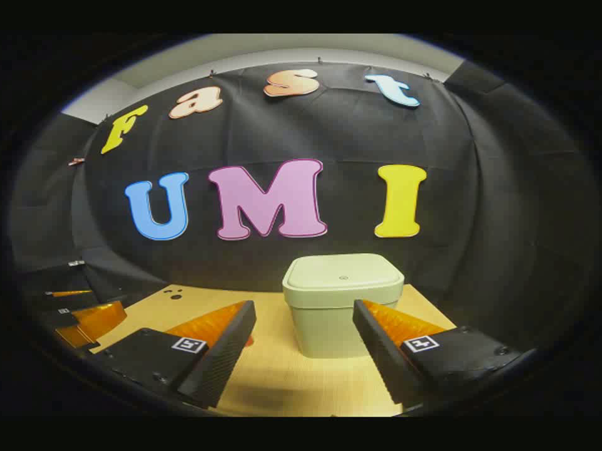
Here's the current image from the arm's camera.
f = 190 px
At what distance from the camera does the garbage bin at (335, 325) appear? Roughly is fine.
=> Maybe 11 in.
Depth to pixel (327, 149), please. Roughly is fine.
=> The depth is 21 in.
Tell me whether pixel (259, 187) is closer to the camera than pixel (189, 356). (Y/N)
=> N
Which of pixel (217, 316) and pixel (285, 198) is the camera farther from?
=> Probably pixel (285, 198).
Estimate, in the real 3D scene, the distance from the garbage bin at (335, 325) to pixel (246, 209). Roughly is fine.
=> Looks like 18 in.
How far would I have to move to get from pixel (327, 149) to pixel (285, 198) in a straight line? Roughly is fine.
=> Estimated: 9 in.
